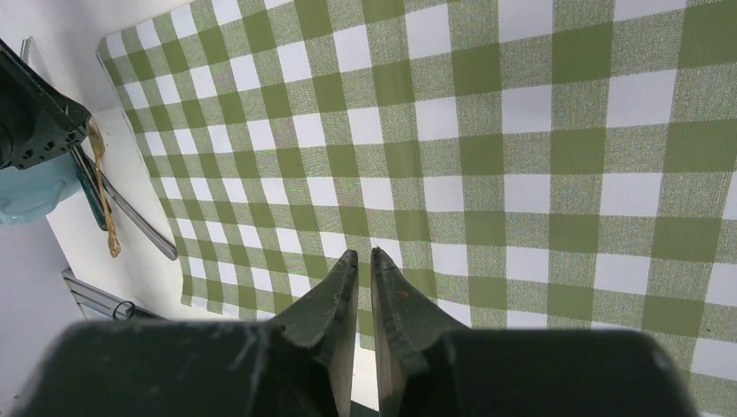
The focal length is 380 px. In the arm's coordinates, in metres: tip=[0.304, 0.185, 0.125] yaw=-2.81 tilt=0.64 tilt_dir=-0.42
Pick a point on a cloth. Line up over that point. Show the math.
Cloth: pixel (494, 138)
Spot straight below the gripper: (446, 170)
Offset right in the image ≈ 0.026 m
Offset up in the image ≈ 0.023 m
Image right, in the arm's axes = (cos(yaw), sin(yaw)) = (cos(-2.81), sin(-2.81)) = (-0.946, -0.326)
Image up, in the arm's axes = (-sin(yaw), cos(yaw)) = (0.326, -0.946)
Move = offset right × image right + offset up × image up = 0.026 × (-0.946, -0.326) + 0.023 × (0.326, -0.946) = (-0.017, -0.030) m
Goal = tip + move = (0.304, 0.185) + (-0.017, -0.030) = (0.287, 0.155) m
Length of the move = √((-0.017)² + (-0.030)²) = 0.034 m
Lined up to begin with (within 0.02 m)? 0.034 ≥ 0.02, so no
